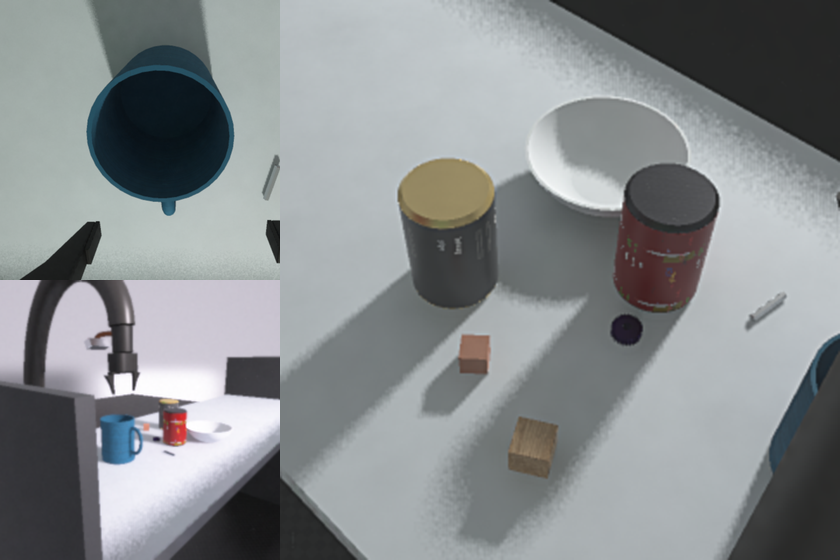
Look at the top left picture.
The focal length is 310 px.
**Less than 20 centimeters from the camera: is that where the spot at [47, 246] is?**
no

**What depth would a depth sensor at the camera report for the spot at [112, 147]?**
23.3 centimeters

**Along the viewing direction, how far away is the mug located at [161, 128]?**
30.4 centimeters

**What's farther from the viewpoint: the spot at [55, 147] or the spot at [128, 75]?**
the spot at [55, 147]

